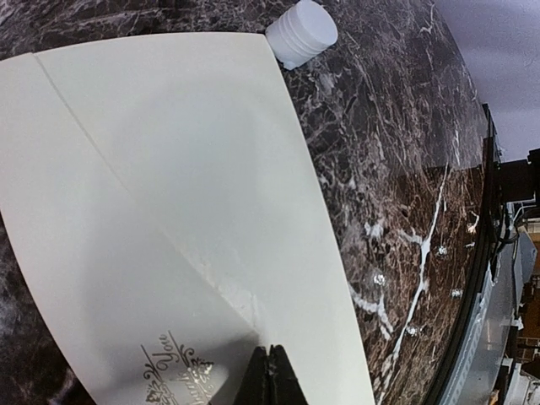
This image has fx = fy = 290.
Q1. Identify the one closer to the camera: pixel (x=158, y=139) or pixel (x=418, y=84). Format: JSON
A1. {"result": "pixel (x=158, y=139)"}

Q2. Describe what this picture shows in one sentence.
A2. A large off-white card or envelope with decorative lettering near its bottom edge lies on a dark marbled surface, with a small white ridged cap beside its top corner and dark gripper tips at the bottom of the view.

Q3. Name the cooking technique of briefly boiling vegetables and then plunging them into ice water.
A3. Blanching

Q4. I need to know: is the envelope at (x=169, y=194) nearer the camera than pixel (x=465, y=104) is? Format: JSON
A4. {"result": true}

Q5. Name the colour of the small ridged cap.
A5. White

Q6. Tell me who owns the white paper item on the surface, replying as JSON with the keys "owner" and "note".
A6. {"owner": null, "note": "The photo doesn't show who owns it, so I can't tell."}

